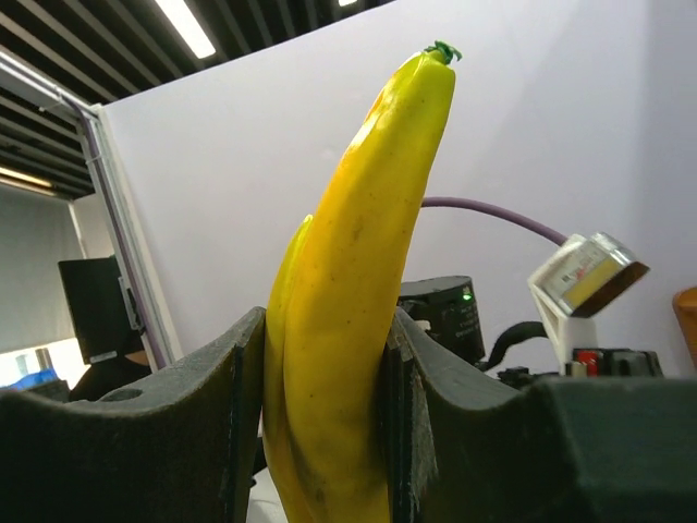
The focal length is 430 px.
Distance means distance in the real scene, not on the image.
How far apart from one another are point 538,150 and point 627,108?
0.519ft

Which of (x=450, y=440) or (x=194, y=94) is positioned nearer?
(x=450, y=440)

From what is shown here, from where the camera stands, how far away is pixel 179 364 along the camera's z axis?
0.091m

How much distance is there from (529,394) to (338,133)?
74.4cm

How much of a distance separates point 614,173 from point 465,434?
2.594 ft

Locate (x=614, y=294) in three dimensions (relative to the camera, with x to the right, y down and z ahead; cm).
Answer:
(14.0, 1.5, 22.4)

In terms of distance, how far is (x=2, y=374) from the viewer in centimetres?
271.8

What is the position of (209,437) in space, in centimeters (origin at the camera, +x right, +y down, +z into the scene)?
(-2.6, 3.2, 8.0)

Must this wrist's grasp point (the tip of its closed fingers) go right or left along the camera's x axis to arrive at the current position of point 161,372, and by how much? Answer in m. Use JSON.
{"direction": "left", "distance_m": 0.031}

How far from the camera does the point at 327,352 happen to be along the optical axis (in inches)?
3.82

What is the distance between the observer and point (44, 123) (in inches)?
106.03

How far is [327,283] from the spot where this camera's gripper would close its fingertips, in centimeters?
5.6

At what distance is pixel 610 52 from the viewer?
0.700 meters

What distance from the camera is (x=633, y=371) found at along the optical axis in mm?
201

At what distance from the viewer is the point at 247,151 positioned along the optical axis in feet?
2.496

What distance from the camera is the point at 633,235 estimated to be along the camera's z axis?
0.699 meters

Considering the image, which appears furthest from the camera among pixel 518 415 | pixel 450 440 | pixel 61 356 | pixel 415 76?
pixel 61 356

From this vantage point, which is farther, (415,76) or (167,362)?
(167,362)

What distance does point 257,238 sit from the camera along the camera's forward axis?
0.760 meters

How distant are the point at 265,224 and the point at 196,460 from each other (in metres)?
0.704

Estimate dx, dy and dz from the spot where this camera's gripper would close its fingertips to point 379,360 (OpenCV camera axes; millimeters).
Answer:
(15, 6, -47)

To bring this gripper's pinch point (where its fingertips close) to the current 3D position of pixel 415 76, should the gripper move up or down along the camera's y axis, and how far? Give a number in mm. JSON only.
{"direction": "up", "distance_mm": 58}

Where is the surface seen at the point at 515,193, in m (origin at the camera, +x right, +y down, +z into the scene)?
(0.279, -0.121, 0.717)

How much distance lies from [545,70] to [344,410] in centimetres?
78.4

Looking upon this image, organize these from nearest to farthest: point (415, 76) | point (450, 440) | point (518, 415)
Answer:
point (518, 415)
point (450, 440)
point (415, 76)

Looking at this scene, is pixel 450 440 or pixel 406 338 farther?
pixel 406 338

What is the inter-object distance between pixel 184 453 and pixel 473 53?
31.49 inches
